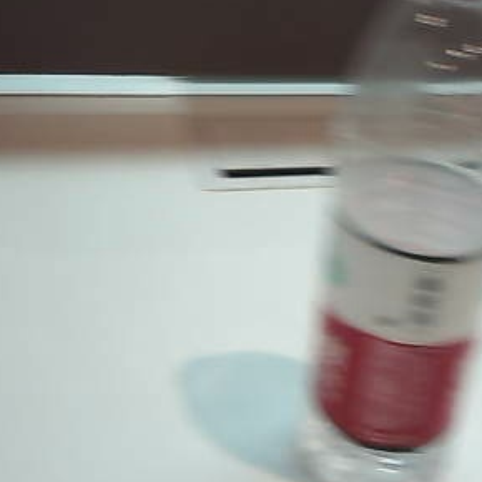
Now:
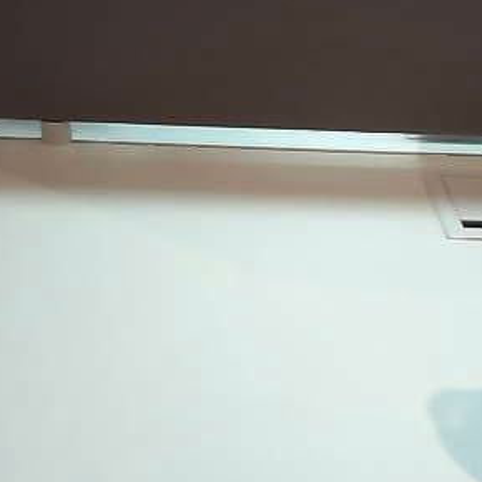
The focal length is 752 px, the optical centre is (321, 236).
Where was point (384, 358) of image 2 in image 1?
[134, 332]
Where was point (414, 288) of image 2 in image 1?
[170, 249]
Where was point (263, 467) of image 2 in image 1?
out of view
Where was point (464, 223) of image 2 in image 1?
[226, 171]
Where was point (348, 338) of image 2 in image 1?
[96, 315]
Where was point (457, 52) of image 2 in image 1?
out of view
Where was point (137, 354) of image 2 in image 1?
out of view
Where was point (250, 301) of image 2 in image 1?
out of view
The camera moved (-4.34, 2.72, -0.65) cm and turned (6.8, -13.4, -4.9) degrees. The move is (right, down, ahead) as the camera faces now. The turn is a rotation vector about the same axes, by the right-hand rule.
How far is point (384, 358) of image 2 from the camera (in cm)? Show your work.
Match in image 1: (134, 332)
Lens distortion: small
With the camera's turn undone = (134, 332) rotated by (-6.8, 13.4, 4.9) degrees = (300, 411)
Shift in x = 300 - 384 = -84 px
Pixels from centre = 300 - 321 = -21 px
Depth = (focal length * move right - pixels from centre * move ahead) / shift = (752 * (-4.34) - (-21) * (-0.65)) / (-84) = (-3263.68 - 13.65) / (-84) = -3277.33 / (-84) = 39.0 cm
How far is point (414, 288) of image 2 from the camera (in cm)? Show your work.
Match in image 1: (170, 249)
Lens distortion: small
With the camera's turn undone = (170, 249) rotated by (-6.8, 13.4, 4.9) degrees = (343, 333)
Shift in x = 343 - 414 = -71 px
Pixels from centre = 343 - 321 = 22 px
Depth = (focal length * move right - pixels from centre * move ahead) / shift = (752 * (-4.34) - 22 * (-0.65)) / (-71) = (-3263.68 - (-14.3)) / (-71) = -3249.38 / (-71) = 45.8 cm
